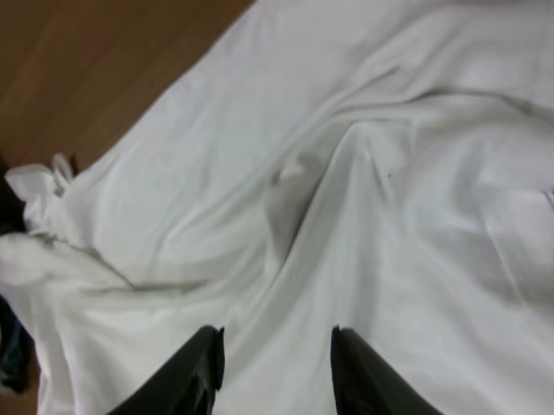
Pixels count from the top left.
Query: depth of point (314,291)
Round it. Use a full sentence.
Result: The camera sees point (314,291) at a depth of 9 inches.
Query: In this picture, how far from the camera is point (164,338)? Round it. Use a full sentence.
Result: The camera's distance to point (164,338) comes out to 13 inches.
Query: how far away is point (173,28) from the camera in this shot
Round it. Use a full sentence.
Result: The camera is separated from point (173,28) by 11 inches.
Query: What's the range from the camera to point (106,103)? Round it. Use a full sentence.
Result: Looking through the camera, point (106,103) is about 13 inches away.
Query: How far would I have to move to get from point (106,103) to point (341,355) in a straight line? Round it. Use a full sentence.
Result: The real-world distance between point (106,103) and point (341,355) is approximately 13 inches.
